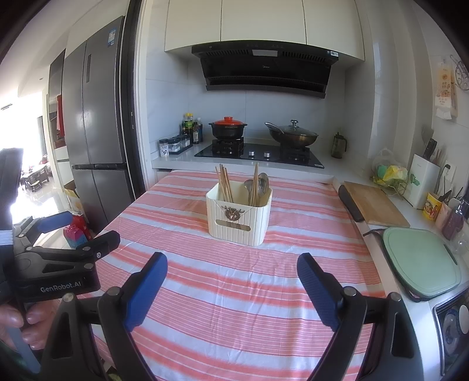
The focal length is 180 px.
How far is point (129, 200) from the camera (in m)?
1.099
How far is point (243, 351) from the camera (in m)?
0.233
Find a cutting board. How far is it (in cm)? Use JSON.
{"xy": [377, 208], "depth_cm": 49.7}
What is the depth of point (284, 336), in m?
0.253
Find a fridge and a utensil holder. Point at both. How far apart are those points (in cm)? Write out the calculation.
Fridge: pixel (95, 142), depth: about 94.3 cm
Utensil holder: pixel (238, 222), depth: about 45.1 cm
Offset in the image plane: about 107.9 cm
Depth offset = 94.3 - 45.1 = 49.2 cm
Total distance = sqrt(offset in the image plane^2 + depth offset^2) = sqrt(107.9^2 + 49.2^2) = 118.6 cm
